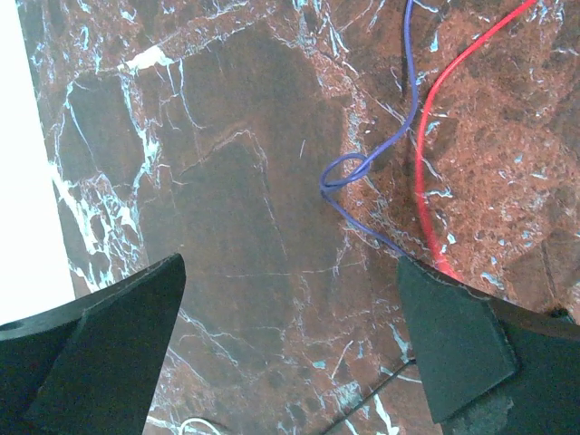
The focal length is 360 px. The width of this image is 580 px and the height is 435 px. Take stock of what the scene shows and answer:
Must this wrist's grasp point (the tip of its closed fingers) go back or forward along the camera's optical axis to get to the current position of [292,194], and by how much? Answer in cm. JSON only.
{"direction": "forward", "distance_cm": 4.0}

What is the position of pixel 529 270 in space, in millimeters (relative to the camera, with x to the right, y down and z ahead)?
(94, 20, 139)

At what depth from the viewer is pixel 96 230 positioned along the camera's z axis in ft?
0.99

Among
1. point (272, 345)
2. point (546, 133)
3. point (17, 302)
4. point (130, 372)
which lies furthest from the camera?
point (17, 302)

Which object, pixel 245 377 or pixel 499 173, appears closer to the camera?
pixel 499 173

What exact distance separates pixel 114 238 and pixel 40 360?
245 mm

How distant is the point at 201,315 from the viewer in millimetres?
251

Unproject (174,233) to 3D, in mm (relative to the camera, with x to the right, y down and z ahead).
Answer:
(-82, 10, 247)

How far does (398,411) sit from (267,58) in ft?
0.64

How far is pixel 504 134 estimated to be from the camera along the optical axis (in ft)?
0.44

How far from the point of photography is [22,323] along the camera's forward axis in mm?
79

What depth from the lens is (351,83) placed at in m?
0.16

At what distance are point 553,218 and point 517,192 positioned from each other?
1.5cm

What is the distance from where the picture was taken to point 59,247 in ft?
1.12

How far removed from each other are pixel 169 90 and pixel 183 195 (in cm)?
6.7

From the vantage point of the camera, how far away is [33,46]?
0.29m

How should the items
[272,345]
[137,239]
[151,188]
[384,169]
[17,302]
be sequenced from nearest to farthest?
[384,169]
[272,345]
[151,188]
[137,239]
[17,302]

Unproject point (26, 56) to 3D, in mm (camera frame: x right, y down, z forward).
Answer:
(-226, -138, 300)

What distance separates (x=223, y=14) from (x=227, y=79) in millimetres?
33

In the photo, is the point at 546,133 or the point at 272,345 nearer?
the point at 546,133

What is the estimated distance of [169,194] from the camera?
241 millimetres

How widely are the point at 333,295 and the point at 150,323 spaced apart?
0.336ft

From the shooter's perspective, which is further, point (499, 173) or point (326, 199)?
point (326, 199)

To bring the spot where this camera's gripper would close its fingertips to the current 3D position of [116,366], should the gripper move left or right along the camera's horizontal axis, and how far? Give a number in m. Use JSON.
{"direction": "left", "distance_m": 0.039}

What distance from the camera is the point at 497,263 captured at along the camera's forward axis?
14.4 centimetres

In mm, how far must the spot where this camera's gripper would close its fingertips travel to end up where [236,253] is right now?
76

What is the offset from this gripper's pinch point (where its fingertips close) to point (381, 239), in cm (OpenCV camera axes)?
(4.9, -0.8, 1.9)
